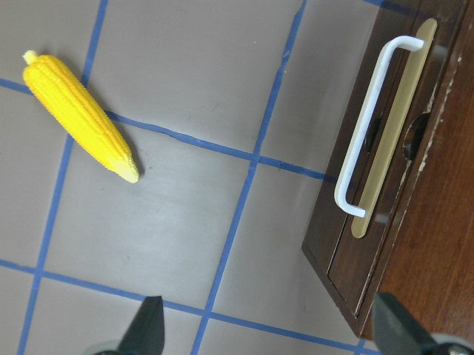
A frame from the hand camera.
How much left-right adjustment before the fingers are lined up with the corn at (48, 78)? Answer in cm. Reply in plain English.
The lateral shift required before the jaws line up with the corn at (48, 78) is 23.8 cm to the left.
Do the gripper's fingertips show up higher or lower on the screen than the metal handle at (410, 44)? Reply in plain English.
In the shot, the gripper's fingertips appear lower than the metal handle at (410, 44).
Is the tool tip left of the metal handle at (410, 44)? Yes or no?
yes
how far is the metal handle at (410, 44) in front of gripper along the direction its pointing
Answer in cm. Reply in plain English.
Ignoring sideways offset, the metal handle at (410, 44) is ahead of the fingertips along the gripper's pointing direction by 16.2 cm.
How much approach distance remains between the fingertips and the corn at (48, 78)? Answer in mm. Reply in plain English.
Counting only the direction the gripper points, the corn at (48, 78) is ahead of the jaw tips by 259 mm.
